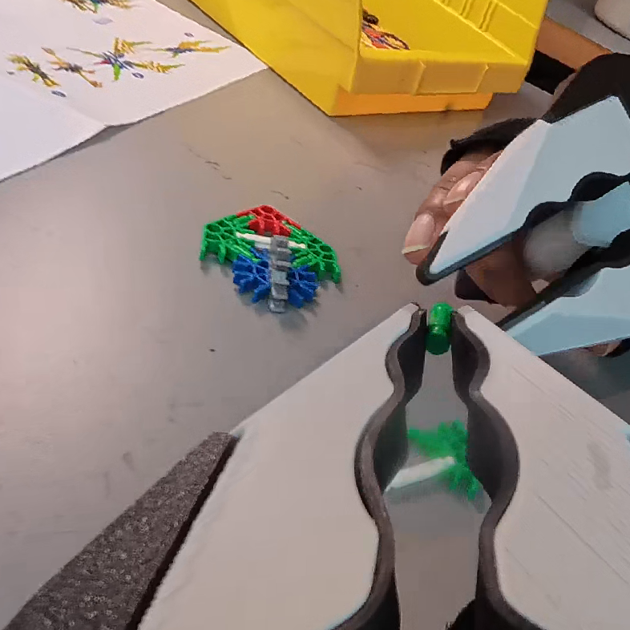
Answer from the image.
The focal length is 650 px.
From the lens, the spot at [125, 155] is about 0.366 meters away.
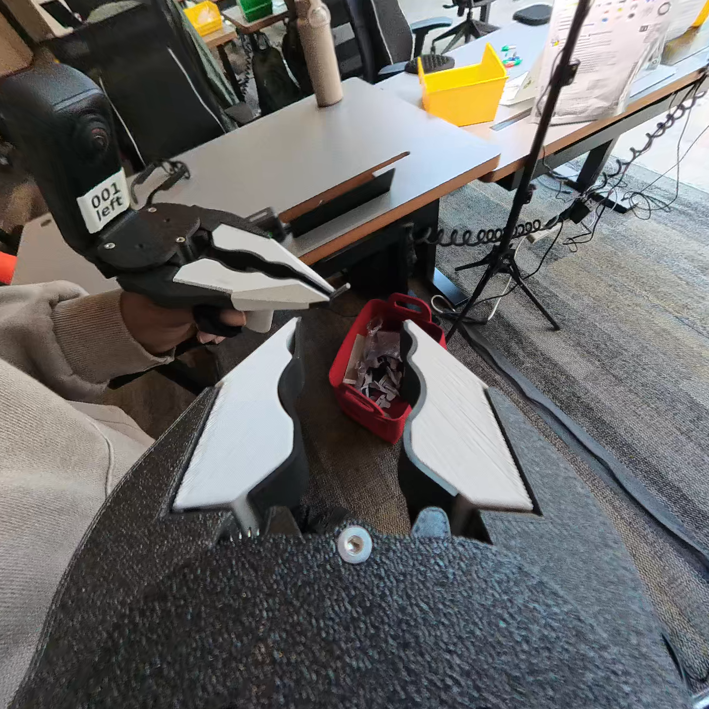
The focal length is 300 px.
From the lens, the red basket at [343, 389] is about 0.984 meters away.
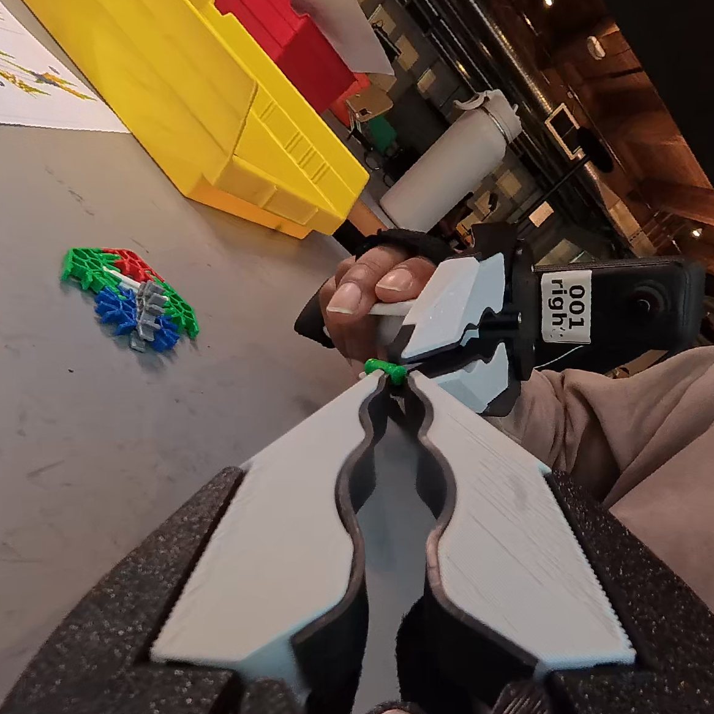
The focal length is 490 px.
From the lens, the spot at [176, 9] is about 0.400 meters away.
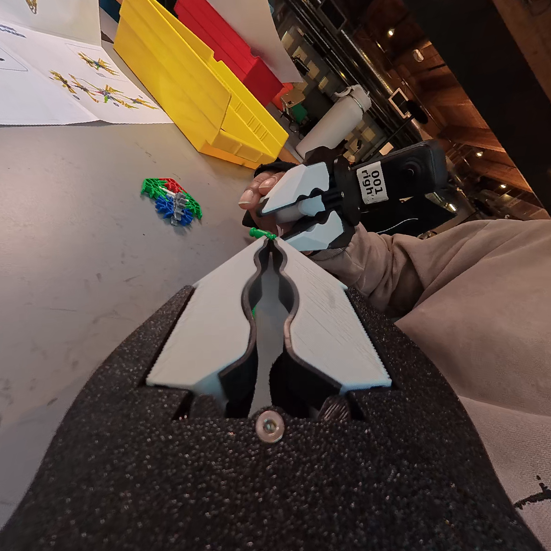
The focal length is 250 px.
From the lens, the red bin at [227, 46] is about 0.650 meters away.
